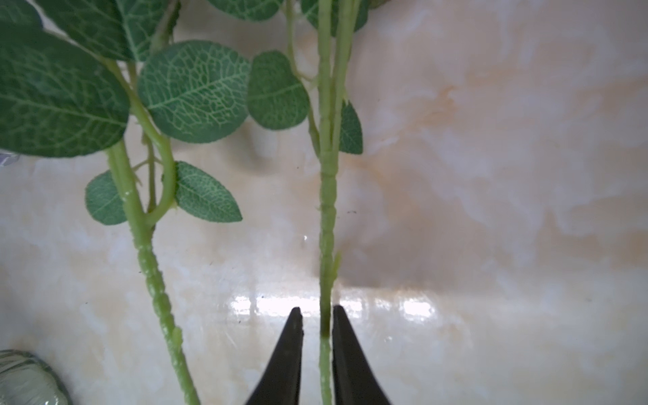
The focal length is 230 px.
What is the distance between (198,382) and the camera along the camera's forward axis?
14.4cm

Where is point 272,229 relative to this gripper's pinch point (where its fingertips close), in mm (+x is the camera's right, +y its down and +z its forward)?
(-22, -35, 16)

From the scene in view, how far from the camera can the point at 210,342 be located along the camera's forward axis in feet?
0.444

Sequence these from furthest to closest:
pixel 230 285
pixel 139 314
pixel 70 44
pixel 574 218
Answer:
pixel 139 314 → pixel 230 285 → pixel 574 218 → pixel 70 44

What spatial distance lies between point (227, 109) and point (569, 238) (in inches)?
5.11

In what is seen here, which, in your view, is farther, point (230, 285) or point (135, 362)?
point (135, 362)

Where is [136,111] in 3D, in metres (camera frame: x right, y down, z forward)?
(-0.056, -0.024, 0.071)

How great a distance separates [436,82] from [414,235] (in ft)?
0.185

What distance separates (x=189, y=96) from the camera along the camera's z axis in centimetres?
7.1

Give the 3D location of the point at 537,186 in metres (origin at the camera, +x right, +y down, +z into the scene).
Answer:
(0.081, -0.003, 0.083)

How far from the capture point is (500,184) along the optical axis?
85 mm

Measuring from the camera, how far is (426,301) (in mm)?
101

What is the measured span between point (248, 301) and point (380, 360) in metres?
0.073

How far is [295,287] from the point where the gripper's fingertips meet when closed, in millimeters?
23

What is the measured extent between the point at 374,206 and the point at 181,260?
0.111 metres

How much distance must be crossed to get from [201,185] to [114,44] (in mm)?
44

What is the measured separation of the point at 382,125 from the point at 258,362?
0.446ft

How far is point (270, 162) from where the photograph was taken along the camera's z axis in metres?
0.104

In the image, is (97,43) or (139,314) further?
(139,314)

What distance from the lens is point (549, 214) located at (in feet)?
0.275

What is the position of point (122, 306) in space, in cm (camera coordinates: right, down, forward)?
(-12.6, 6.8, 14.7)

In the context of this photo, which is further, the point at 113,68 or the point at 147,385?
the point at 147,385

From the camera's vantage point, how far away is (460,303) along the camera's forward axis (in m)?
0.097

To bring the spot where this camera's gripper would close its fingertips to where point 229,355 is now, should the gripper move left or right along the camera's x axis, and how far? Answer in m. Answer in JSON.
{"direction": "left", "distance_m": 0.052}

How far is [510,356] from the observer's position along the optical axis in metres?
0.097

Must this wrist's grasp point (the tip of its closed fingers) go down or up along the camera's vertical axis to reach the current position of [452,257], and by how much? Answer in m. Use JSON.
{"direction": "up", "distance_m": 0.026}

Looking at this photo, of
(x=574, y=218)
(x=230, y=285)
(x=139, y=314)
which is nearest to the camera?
(x=574, y=218)
